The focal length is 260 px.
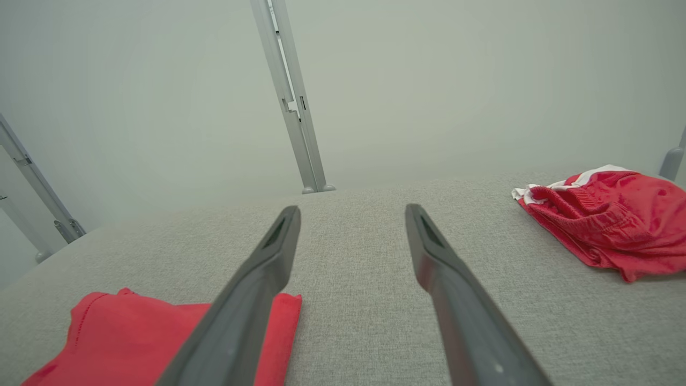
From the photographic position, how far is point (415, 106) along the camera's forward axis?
66.7 cm

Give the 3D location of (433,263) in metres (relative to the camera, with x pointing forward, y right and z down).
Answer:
(0.079, 0.027, 0.022)

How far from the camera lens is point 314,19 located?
605 mm

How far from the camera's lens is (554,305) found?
20.7 cm

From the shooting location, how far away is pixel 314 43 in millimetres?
629

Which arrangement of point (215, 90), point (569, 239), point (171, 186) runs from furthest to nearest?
1. point (171, 186)
2. point (215, 90)
3. point (569, 239)

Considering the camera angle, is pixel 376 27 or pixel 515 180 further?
pixel 376 27

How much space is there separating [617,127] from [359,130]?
2.118 ft

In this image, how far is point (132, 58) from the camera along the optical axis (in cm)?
68.7

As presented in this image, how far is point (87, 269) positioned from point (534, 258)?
590 millimetres

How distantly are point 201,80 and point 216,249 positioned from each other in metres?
0.544

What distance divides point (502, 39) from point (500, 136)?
226mm

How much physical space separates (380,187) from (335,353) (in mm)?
286

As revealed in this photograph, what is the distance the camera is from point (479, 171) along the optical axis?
723 millimetres

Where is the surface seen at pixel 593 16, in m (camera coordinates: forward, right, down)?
(0.535, 0.539, -0.377)

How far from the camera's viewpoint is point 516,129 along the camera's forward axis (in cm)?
66.3

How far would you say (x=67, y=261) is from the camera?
1.398 ft

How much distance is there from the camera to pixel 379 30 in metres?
0.599

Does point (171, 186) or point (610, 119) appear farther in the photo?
point (171, 186)

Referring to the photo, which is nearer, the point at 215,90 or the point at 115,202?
the point at 215,90

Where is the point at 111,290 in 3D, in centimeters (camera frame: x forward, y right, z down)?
(32.6, -29.5, 12.7)

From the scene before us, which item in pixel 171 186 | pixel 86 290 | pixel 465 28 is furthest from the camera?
pixel 171 186

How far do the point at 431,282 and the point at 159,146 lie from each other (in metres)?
0.946
